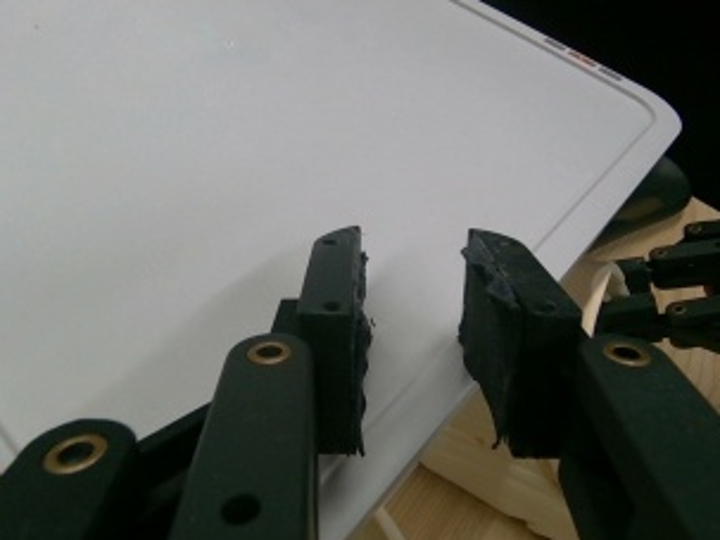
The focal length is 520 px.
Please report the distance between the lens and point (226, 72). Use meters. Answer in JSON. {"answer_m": 0.161}
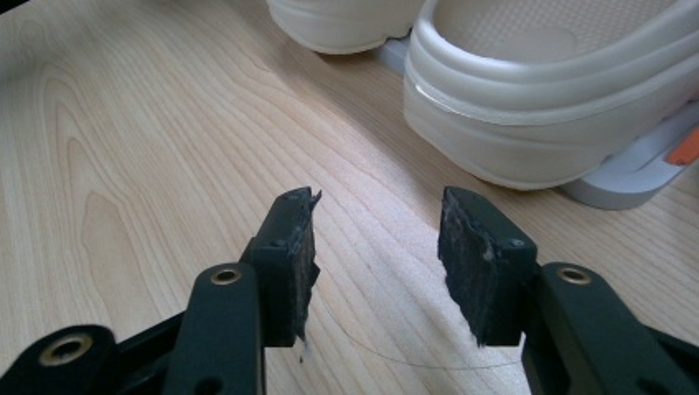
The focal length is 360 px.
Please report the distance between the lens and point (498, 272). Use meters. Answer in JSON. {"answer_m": 0.072}
